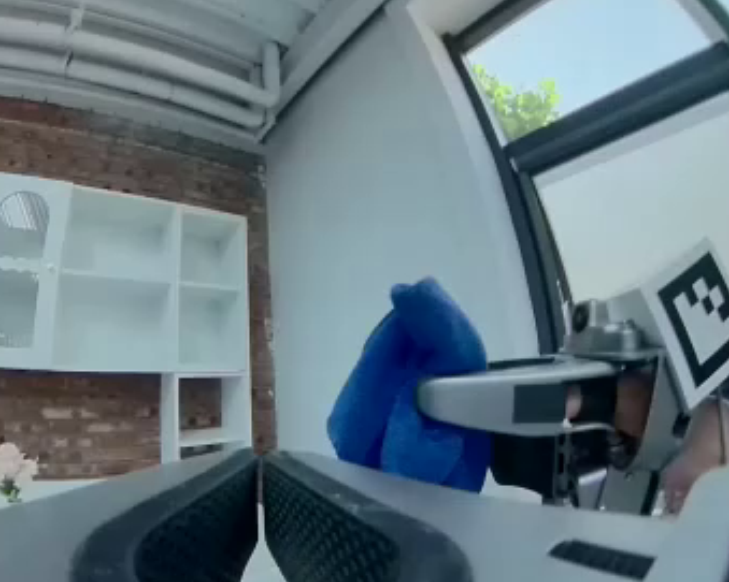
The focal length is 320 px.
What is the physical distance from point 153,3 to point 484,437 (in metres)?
1.932

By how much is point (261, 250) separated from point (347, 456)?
161.0 cm

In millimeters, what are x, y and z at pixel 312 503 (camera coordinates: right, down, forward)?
(-11, 58, 79)

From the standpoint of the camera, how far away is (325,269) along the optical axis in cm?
143.2

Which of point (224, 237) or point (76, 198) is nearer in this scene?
point (76, 198)

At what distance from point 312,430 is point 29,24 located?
2.092 m

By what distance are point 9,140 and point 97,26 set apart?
71.3cm

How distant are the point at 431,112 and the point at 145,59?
112.9cm

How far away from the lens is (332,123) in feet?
4.888

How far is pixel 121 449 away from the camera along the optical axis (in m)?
0.943

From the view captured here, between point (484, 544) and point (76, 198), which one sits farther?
point (76, 198)

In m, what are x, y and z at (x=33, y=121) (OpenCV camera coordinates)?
(-1.419, -0.825, 0.859)

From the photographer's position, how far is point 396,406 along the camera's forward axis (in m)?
0.185

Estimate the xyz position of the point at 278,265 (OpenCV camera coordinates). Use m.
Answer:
(-0.441, -0.138, 1.655)

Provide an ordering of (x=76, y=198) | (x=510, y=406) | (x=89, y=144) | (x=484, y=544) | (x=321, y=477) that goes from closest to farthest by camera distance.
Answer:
1. (x=484, y=544)
2. (x=321, y=477)
3. (x=510, y=406)
4. (x=76, y=198)
5. (x=89, y=144)

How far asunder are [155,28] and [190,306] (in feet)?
4.686

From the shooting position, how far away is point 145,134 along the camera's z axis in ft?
4.225

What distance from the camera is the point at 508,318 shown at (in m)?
0.883

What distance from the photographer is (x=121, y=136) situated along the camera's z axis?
1.189m

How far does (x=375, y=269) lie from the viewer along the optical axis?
1.263m

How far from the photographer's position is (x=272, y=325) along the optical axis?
1.627 metres

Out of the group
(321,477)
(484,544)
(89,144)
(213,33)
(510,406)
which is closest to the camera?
(484,544)

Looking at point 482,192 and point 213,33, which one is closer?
point 482,192
